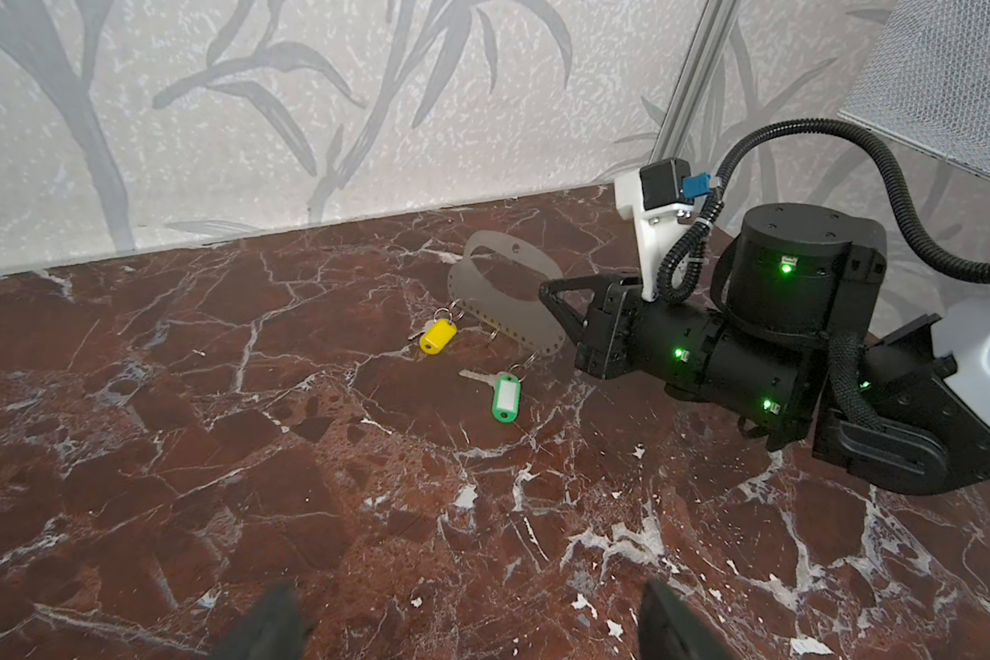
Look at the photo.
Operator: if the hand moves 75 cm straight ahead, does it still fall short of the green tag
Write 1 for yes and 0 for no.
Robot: 0
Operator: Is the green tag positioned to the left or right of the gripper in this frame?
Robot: From what I can see, right.
